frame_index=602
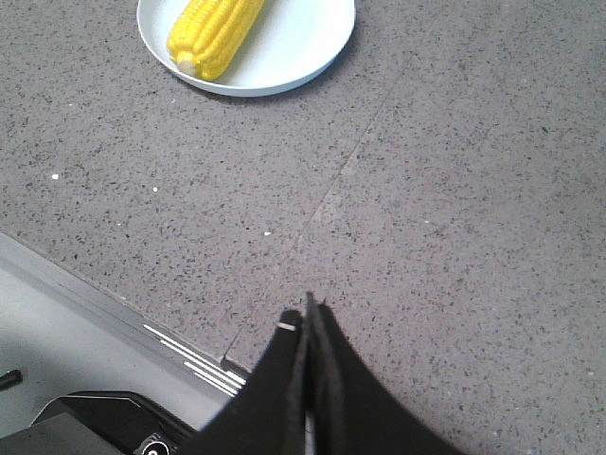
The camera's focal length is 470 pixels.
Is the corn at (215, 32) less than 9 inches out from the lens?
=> No.
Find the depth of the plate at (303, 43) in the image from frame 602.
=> 16 inches.
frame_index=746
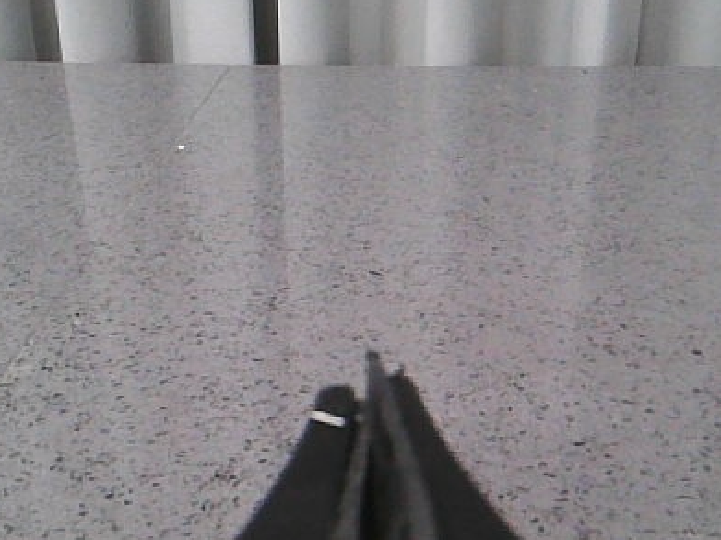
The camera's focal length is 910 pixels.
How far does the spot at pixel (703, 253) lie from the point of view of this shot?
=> 15 inches.
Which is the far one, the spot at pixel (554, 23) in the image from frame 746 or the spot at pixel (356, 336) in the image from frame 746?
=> The spot at pixel (554, 23) in the image from frame 746.
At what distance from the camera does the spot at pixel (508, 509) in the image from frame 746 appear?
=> 10 inches.
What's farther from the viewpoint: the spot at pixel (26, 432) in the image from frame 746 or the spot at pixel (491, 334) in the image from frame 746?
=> The spot at pixel (491, 334) in the image from frame 746.
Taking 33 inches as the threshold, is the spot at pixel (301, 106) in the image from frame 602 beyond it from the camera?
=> No.
